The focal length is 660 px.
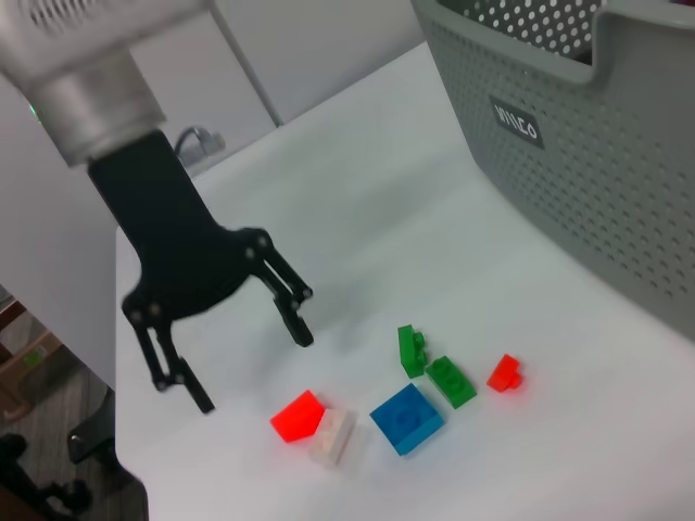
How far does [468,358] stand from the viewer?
40.0 cm

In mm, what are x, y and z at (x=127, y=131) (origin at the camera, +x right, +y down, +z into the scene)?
(-115, -67, 337)

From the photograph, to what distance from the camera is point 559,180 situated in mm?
362

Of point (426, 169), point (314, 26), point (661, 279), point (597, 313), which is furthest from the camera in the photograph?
point (314, 26)

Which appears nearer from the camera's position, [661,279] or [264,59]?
[661,279]

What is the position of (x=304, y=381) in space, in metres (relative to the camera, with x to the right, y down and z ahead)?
(-0.034, 0.080, 0.449)

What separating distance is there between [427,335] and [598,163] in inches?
6.52

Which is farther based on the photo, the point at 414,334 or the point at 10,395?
the point at 10,395

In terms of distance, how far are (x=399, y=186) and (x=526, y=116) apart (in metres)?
0.227

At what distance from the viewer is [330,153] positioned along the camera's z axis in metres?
0.675

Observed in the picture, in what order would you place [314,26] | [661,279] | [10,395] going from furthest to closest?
1. [10,395]
2. [314,26]
3. [661,279]

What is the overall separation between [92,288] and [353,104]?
39.8 centimetres

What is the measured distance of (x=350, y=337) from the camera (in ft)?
1.512

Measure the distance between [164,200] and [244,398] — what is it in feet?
0.561

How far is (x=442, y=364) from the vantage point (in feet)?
1.287

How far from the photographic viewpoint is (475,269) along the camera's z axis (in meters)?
0.455

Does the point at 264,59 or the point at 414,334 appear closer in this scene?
the point at 414,334

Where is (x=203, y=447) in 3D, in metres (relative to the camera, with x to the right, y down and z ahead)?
(-0.101, 0.124, 0.446)

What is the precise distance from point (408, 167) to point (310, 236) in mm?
108

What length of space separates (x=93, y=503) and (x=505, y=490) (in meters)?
1.371

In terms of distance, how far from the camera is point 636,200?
0.988 feet

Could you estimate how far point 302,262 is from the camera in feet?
1.817

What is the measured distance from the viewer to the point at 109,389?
166.3 centimetres
